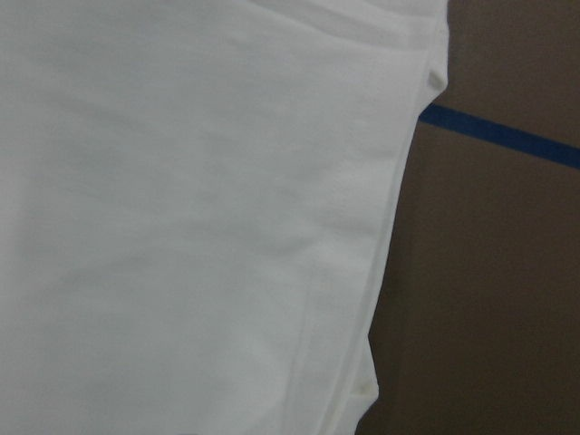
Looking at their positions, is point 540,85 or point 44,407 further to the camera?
point 540,85

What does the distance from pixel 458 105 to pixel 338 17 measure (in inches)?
2.76

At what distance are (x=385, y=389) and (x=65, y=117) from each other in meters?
0.185

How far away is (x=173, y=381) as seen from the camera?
0.180 m

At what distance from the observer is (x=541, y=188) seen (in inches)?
8.20

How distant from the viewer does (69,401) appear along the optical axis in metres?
0.175

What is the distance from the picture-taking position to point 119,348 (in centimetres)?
17.6

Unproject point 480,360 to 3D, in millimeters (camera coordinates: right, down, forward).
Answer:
(93, 71, 206)

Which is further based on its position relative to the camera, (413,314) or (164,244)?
(413,314)

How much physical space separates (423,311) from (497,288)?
1.56 inches

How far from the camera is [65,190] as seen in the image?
171 mm

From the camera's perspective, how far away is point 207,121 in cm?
17.8

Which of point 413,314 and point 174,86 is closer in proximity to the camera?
point 174,86

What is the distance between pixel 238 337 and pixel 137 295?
4.6 centimetres

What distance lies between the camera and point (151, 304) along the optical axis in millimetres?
177

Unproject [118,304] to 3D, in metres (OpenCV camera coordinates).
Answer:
(-0.072, 0.037, 0.175)

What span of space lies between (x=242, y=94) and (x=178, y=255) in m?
0.074

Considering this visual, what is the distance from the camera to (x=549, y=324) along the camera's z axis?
0.693ft

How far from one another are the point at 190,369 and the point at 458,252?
135 mm

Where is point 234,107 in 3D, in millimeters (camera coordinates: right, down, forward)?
(-24, -47, 179)

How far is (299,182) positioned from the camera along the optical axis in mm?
184
